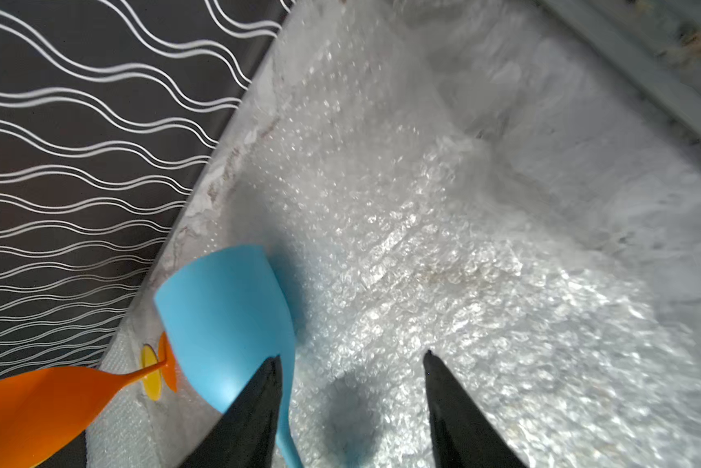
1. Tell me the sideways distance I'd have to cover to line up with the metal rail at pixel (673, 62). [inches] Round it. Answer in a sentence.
Laterally, the metal rail at pixel (673, 62) lies away from the gripper tips by 5 in to the right.
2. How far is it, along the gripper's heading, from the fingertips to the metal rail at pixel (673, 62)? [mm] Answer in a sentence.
Ignoring sideways offset, the metal rail at pixel (673, 62) is ahead of the fingertips along the gripper's axis by 56 mm.
